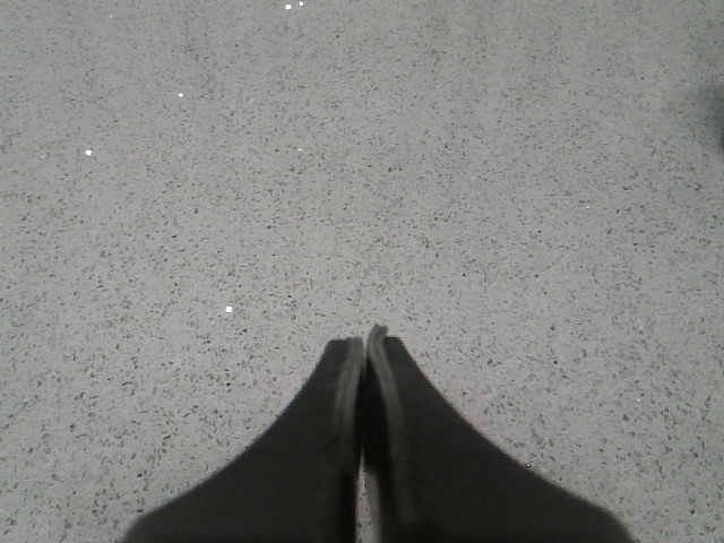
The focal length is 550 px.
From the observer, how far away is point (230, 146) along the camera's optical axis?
0.38m

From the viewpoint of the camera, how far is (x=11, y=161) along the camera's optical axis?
37.3 centimetres

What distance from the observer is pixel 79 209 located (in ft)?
1.15

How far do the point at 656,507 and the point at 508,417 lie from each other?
7.2 cm

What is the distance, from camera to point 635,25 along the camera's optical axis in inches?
17.94

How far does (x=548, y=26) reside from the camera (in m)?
0.46

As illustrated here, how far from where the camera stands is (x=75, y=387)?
283 mm

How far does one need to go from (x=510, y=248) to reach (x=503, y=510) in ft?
0.92

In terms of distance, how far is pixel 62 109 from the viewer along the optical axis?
15.83 inches

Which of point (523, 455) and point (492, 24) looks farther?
point (492, 24)

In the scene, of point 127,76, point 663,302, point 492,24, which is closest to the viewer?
point 663,302

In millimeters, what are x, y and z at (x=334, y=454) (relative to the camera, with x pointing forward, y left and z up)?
(73, 4, -27)

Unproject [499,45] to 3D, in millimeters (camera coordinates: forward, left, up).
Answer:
(442, -108, 159)

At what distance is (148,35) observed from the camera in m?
0.45

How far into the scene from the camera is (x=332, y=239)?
1.098 ft

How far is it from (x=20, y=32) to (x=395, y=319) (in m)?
0.40

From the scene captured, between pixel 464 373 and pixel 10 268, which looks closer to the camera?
pixel 464 373

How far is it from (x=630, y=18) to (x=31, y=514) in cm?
52.5

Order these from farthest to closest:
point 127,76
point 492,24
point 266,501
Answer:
point 492,24 > point 127,76 > point 266,501

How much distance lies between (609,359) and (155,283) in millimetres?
250

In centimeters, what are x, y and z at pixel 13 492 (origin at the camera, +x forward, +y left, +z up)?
(25.4, 15.9, -11.2)

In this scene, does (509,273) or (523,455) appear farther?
(509,273)

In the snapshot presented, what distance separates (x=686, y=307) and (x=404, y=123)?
0.684ft
